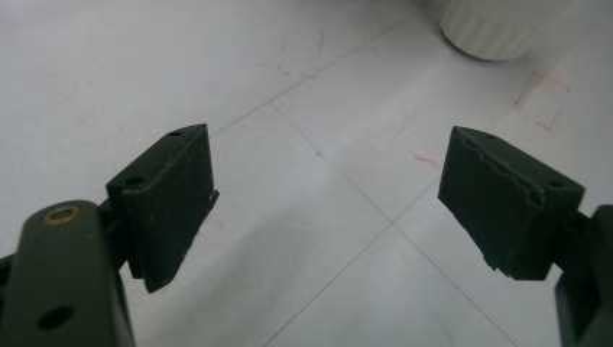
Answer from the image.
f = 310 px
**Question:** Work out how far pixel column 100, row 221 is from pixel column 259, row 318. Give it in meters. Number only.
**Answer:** 0.078

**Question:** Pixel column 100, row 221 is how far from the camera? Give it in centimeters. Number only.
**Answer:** 6.7

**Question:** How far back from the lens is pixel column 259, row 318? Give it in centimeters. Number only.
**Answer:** 12.3

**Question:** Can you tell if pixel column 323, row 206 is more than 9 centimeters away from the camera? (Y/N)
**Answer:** Y

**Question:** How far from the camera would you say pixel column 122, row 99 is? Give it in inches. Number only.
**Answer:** 6.6

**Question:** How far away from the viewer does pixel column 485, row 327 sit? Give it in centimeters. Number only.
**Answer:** 12.8

